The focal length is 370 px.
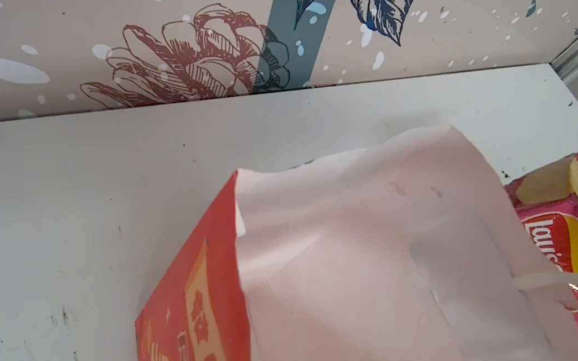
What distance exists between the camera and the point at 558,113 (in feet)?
2.332

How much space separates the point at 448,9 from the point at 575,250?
354 mm

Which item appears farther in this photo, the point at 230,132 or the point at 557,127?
the point at 557,127

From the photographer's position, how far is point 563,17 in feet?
2.305

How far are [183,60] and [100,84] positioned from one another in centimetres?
10.0

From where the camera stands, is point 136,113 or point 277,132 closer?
point 136,113

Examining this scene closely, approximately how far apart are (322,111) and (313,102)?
0.059 ft

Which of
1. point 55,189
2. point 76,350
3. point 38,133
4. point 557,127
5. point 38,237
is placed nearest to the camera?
point 76,350

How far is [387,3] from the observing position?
51.7 cm

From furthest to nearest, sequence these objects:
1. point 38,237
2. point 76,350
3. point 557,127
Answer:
point 557,127 > point 38,237 > point 76,350

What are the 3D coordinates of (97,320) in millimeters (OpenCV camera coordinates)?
(-177, 121, 320)

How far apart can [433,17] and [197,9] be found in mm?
347

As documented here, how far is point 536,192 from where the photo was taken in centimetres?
38.5

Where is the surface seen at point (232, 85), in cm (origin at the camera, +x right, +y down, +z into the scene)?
(-7.9, -11.8, 51.0)

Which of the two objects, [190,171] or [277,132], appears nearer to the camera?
[190,171]

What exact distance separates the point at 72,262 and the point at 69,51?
20.4 cm

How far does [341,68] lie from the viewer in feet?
1.890

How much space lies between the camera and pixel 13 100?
38.8 cm

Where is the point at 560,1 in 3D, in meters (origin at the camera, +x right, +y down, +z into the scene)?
(0.423, -0.261, 0.659)

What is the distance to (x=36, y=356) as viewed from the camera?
0.291m

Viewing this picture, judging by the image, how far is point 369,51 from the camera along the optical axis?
0.574 m

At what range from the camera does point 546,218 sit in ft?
1.202

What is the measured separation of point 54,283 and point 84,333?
0.054 meters
